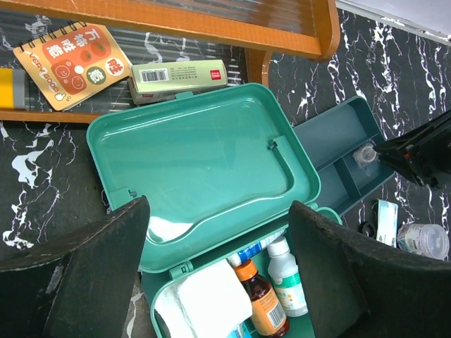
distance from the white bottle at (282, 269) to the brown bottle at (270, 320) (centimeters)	6
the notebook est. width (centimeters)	10
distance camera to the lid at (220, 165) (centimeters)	30
